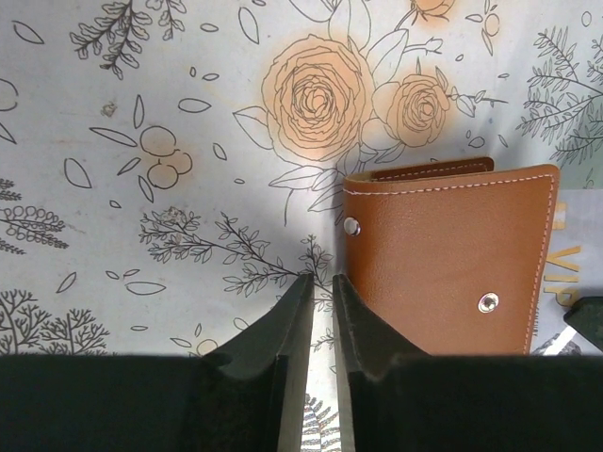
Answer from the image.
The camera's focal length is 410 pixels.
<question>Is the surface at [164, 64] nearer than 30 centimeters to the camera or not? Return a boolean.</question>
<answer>True</answer>
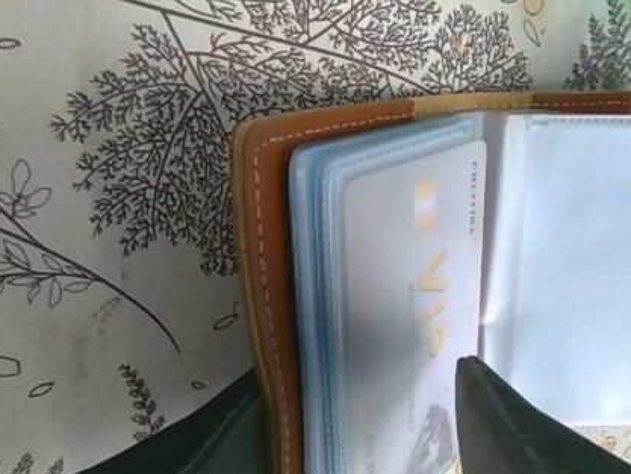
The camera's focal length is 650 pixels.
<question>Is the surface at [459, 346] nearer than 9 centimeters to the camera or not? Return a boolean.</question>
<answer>False</answer>
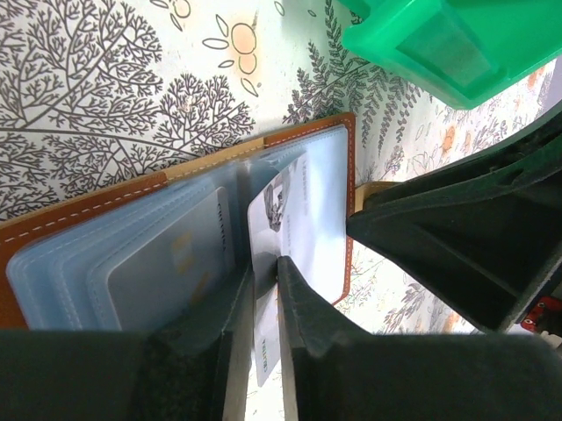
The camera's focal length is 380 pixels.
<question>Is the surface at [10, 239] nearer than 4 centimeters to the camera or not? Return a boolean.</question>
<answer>False</answer>
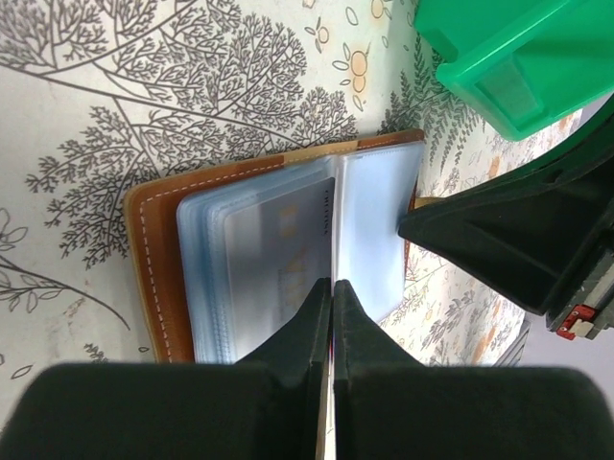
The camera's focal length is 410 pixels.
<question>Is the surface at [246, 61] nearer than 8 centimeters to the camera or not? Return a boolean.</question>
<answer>False</answer>
